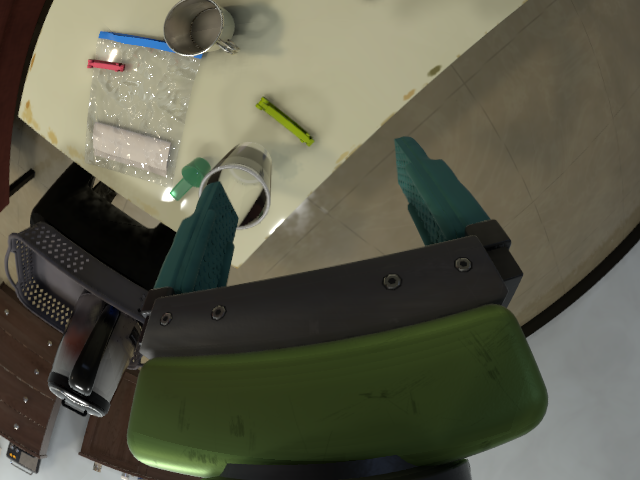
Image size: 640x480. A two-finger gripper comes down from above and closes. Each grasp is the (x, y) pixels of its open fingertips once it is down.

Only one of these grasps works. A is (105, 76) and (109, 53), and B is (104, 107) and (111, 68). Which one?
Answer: A

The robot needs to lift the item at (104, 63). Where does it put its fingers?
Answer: [[106, 76], [110, 53]]

